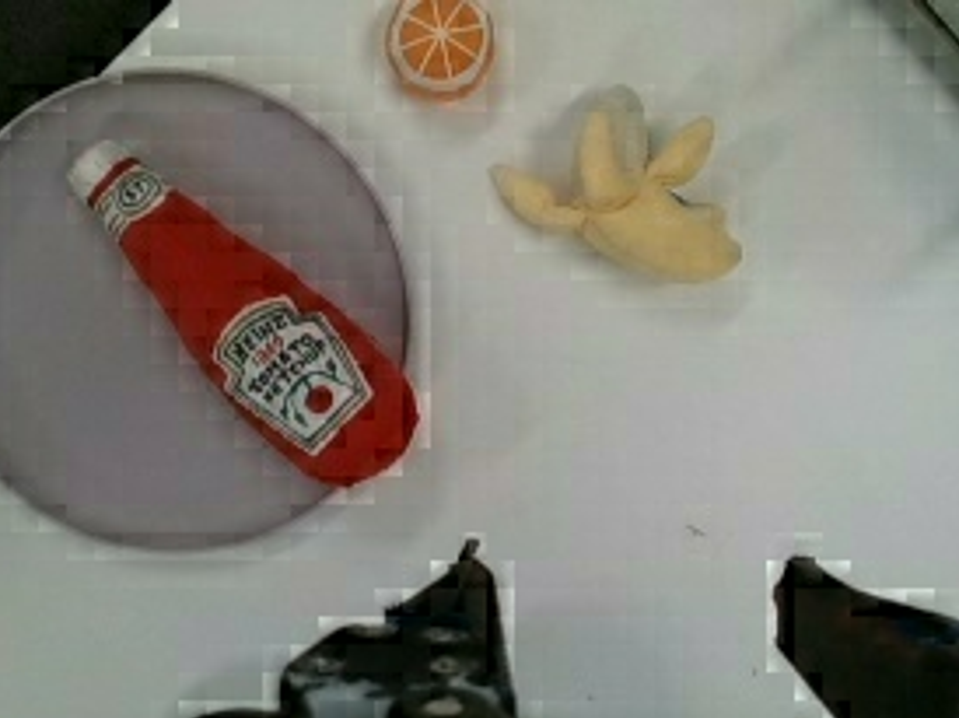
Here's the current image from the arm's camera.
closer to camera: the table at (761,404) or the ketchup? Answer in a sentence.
When the table and the ketchup are compared by distance to the camera, the closer is the ketchup.
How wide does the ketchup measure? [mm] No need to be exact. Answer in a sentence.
From the image, the width of the ketchup is estimated at 58mm.
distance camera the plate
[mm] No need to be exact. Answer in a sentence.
Measured from the camera, the plate is 554mm away.
